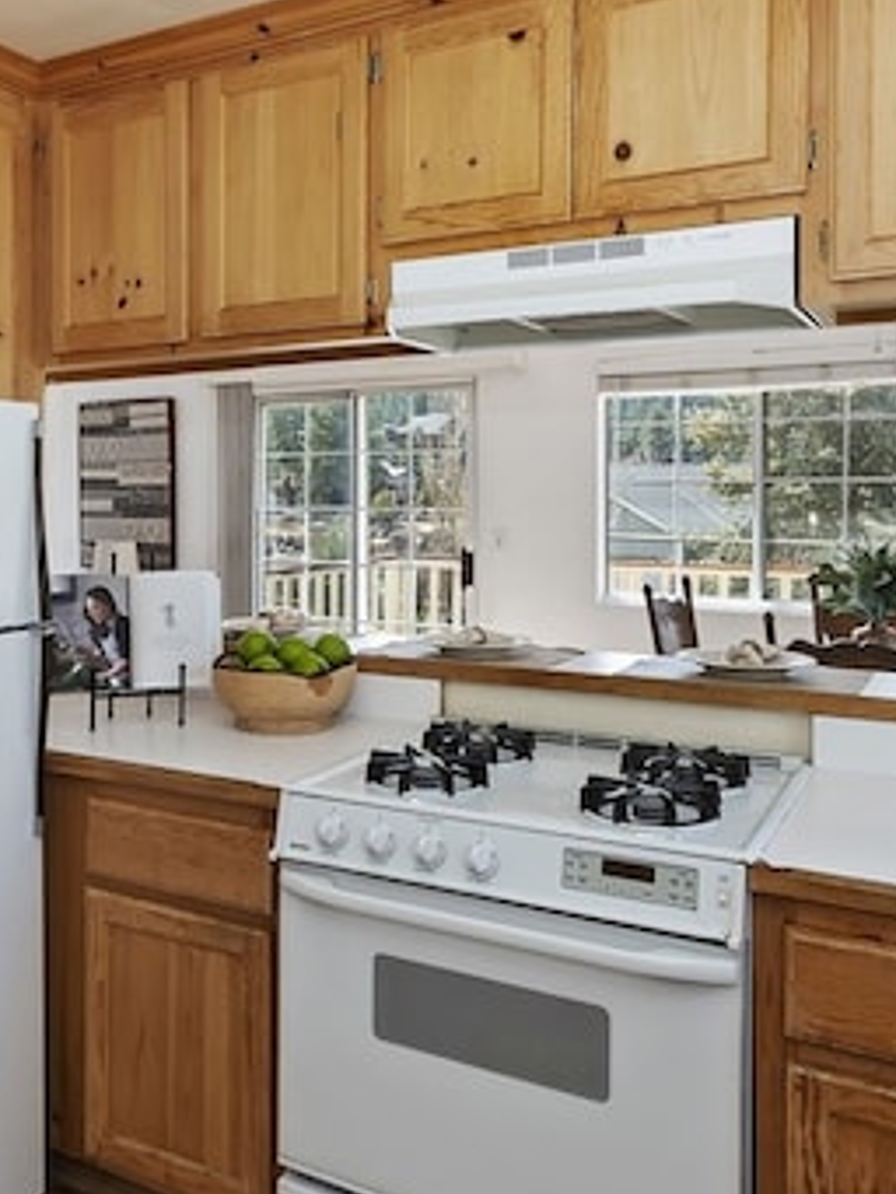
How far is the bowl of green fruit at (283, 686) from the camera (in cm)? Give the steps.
Edges: (211, 679), (354, 679)
Real size ≈ 30.8 cm
Size in pixels = 354 − 211 = 143 px
Focal length ≈ 1110 px
Depth = focal length × real size / size in pixels = 1110 × 30.8 / 143 = 239.1 cm
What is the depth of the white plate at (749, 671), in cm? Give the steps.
Edges: (683, 662), (813, 662)
Real size ≈ 26.4 cm
Size in pixels = 813 − 683 = 130 px
Depth = focal length × real size / size in pixels = 1110 × 26.4 / 130 = 225.4 cm
